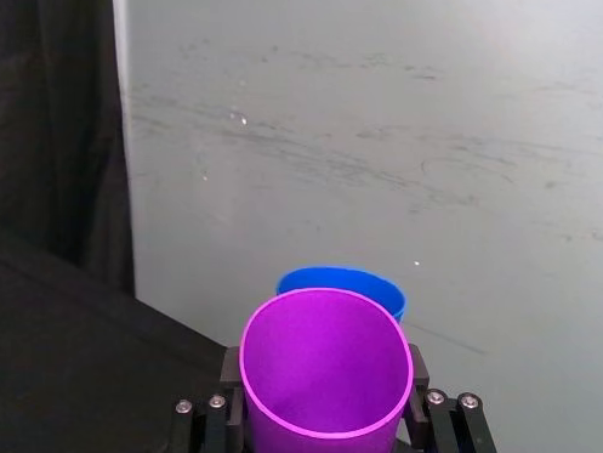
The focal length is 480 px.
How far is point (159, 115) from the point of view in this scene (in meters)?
0.891

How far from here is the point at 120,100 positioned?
36.29 inches

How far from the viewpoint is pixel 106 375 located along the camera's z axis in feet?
1.411

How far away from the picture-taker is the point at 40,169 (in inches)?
32.71

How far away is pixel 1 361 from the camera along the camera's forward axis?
1.418 feet

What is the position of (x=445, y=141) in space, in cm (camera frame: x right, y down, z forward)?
(17.6, -10.4, 58.5)

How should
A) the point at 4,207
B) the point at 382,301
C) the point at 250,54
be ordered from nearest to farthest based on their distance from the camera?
the point at 382,301 < the point at 250,54 < the point at 4,207

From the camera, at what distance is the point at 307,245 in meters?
0.750

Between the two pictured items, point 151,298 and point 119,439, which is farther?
point 151,298

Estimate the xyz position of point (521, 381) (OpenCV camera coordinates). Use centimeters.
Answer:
(27.1, 19.2, 60.1)

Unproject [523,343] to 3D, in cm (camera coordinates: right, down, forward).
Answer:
(26.8, 14.0, 58.7)

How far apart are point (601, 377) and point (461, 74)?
14.79 inches

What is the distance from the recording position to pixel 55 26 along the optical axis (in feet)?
2.576

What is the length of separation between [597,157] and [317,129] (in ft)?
1.148

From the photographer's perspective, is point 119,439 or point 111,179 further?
point 111,179

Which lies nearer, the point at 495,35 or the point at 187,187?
the point at 495,35

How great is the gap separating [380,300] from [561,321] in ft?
1.298

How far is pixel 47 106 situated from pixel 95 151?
0.123 metres

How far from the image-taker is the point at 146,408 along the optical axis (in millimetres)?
396

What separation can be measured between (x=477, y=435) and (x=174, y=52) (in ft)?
2.741

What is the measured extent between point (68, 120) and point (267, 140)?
1.271ft

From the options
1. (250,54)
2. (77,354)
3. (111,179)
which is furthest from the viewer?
(111,179)

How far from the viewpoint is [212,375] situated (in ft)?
1.465
